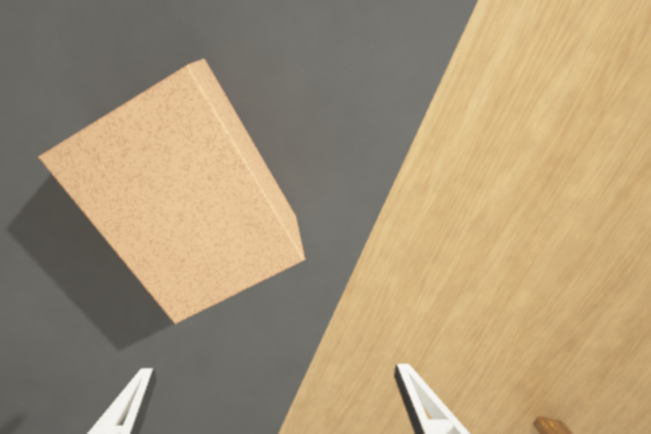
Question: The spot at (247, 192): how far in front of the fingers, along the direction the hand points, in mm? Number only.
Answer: 70

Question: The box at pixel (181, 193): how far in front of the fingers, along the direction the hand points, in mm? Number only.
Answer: 69

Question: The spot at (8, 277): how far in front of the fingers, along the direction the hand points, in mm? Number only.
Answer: 115

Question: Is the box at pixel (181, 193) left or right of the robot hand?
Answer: left

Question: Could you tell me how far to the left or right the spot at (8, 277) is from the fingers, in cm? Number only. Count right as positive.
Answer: -14.8

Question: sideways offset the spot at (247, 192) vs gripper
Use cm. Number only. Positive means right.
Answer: -1.0

